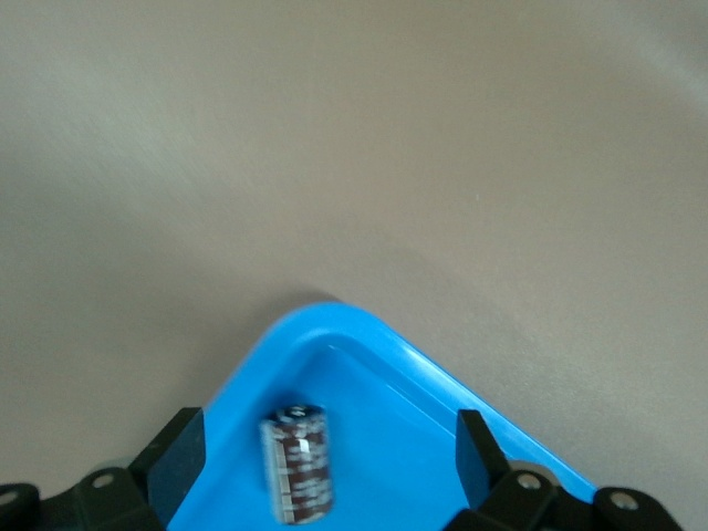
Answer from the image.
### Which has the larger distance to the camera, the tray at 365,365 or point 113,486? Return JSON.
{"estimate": "tray at 365,365"}

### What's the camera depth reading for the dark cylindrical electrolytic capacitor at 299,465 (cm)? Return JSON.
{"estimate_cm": 19.1}

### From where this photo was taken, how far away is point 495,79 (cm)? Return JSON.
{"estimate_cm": 23.4}

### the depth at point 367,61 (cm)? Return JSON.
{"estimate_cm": 22.9}

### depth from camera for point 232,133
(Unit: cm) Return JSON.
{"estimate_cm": 22.2}

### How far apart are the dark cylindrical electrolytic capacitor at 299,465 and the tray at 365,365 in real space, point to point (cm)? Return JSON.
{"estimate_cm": 5.7}

